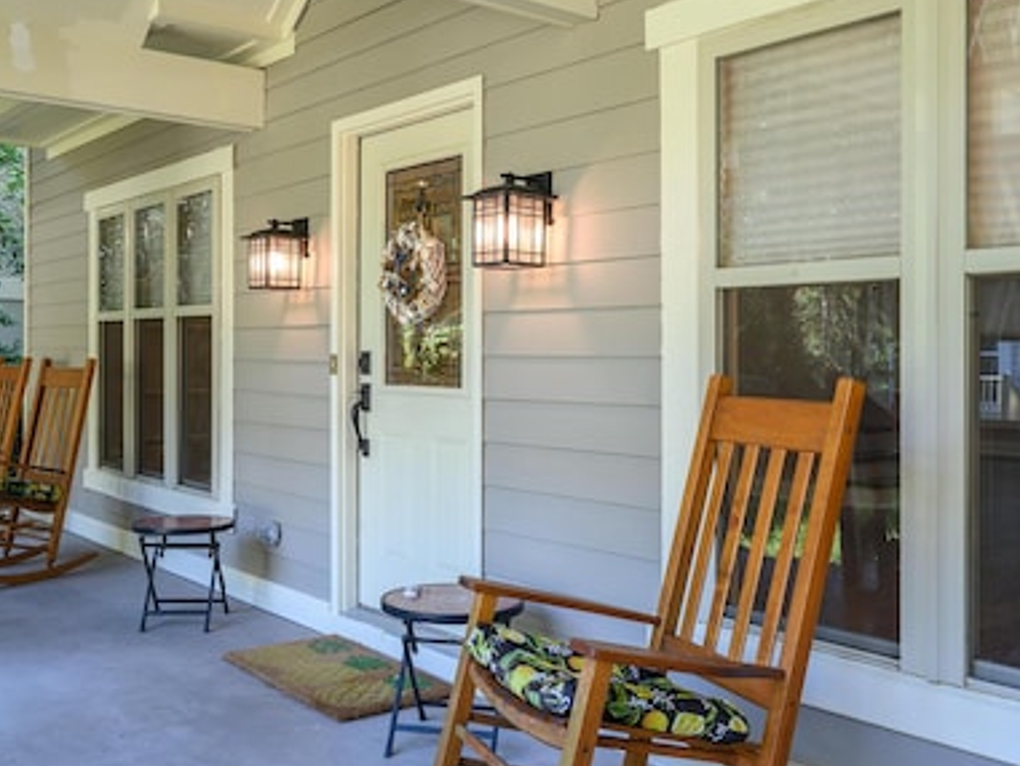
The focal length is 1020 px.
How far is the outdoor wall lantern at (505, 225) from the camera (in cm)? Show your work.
Endpoints: (509, 172), (509, 268)
True size ≈ 30.0 cm
Apparent size = 268 - 172 = 96 px
Depth = focal length × true size / apparent size = 1020 × 30.0 / 96 = 318.8 cm
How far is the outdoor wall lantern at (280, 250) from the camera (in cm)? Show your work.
Endpoints: (276, 218), (276, 290)
True size ≈ 31.5 cm
Apparent size = 290 - 218 = 72 px
Depth = focal length × true size / apparent size = 1020 × 31.5 / 72 = 446.2 cm
